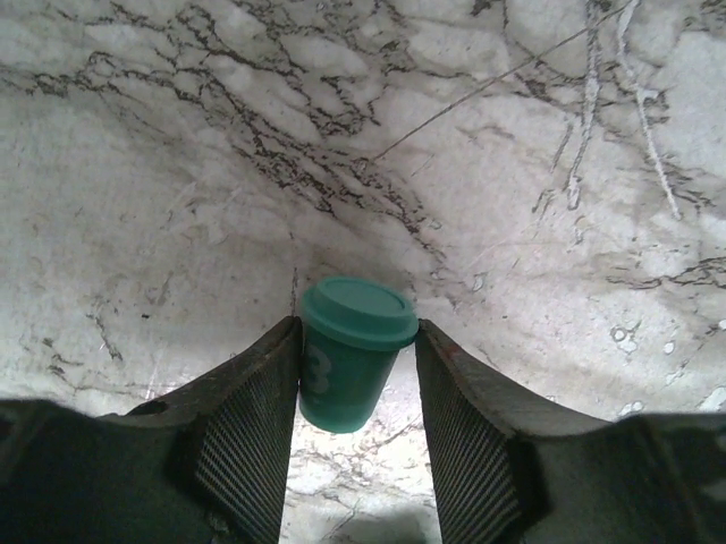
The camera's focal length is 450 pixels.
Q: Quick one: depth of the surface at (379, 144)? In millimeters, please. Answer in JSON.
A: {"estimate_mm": 144}
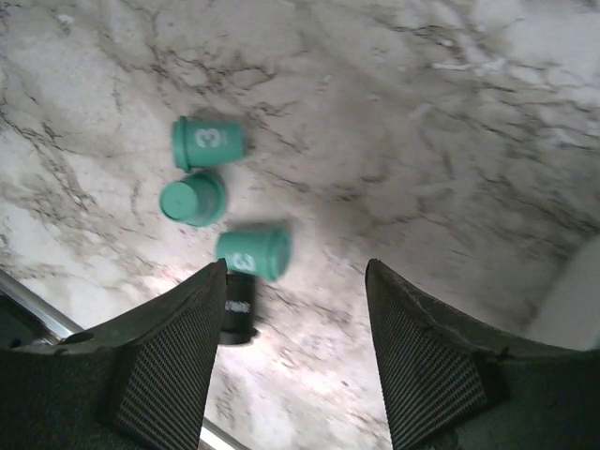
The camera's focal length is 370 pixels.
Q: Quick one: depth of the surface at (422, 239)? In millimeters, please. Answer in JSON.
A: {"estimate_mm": 255}
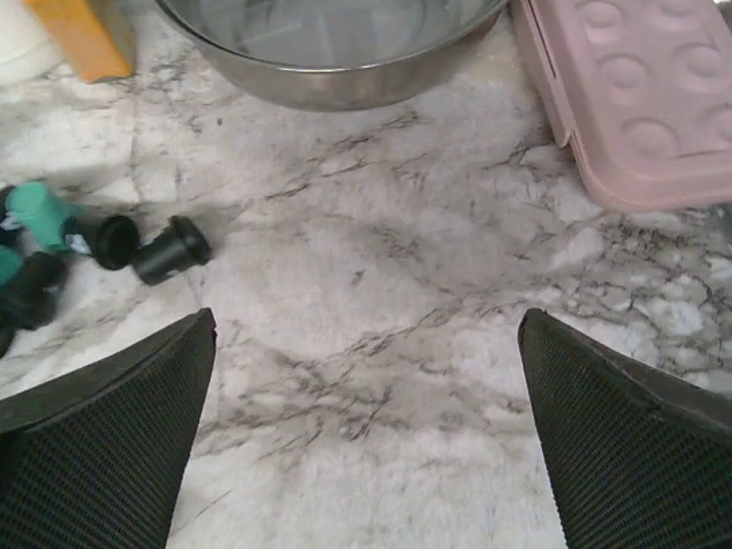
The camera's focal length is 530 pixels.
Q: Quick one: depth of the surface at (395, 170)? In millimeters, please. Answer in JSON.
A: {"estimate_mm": 365}
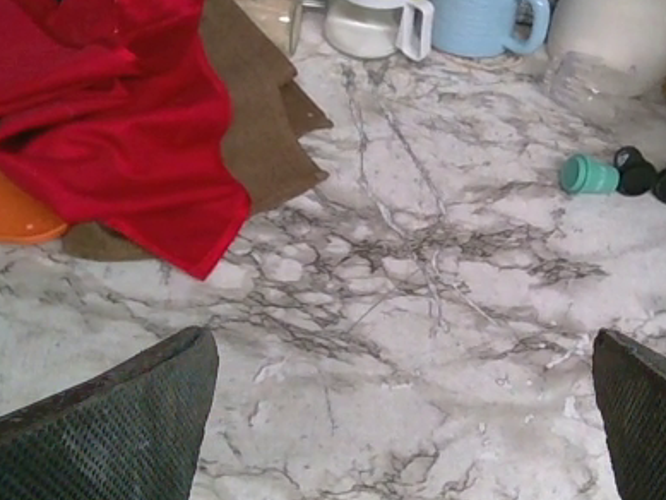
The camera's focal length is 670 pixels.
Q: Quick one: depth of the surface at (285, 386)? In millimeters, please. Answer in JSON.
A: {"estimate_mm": 432}
